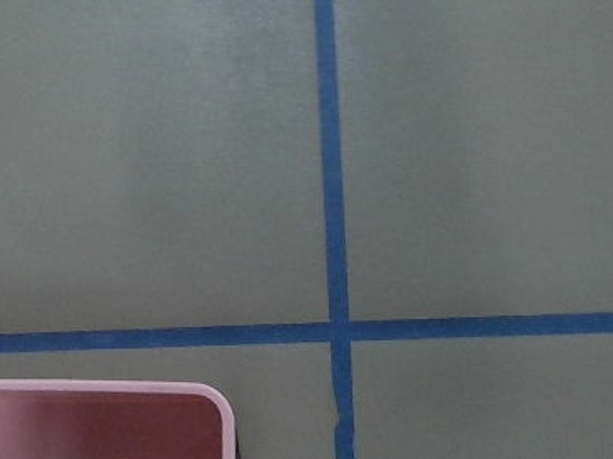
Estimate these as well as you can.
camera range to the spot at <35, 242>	40 centimetres
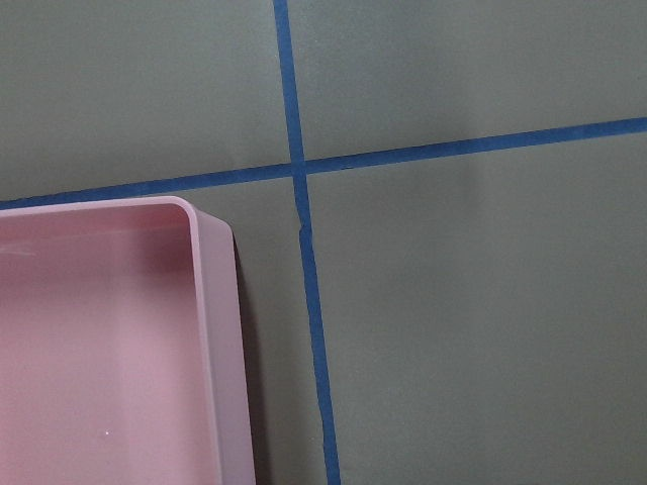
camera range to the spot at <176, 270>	35 centimetres
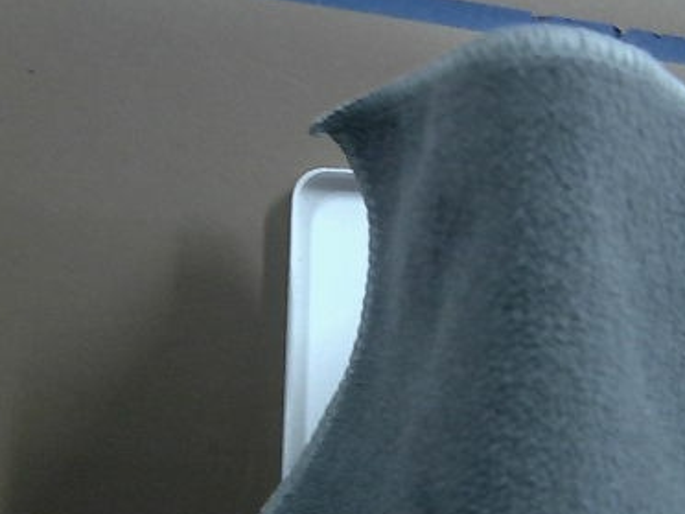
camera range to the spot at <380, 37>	29 centimetres
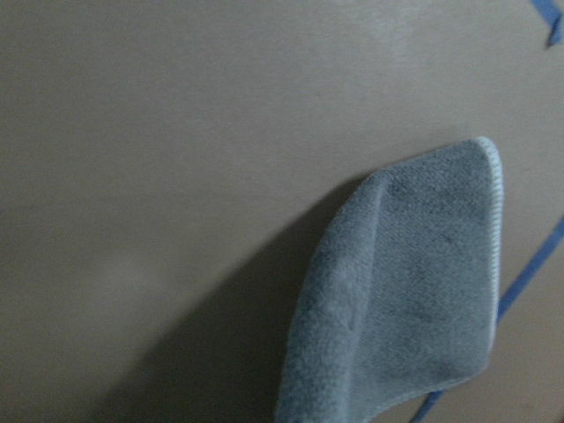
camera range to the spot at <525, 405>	27 centimetres
